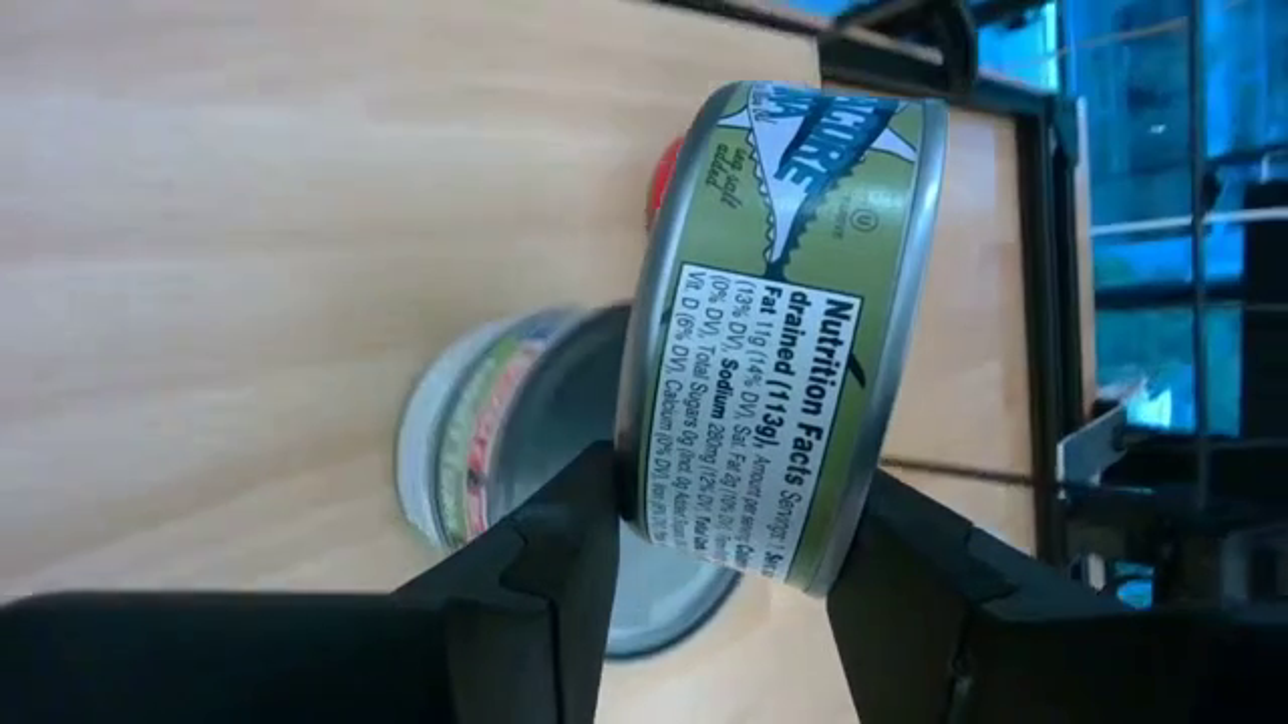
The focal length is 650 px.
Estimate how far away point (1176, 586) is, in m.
0.510
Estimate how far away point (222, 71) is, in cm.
14.7
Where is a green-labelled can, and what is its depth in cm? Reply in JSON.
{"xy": [785, 340], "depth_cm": 8.2}
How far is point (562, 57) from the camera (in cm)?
20.5
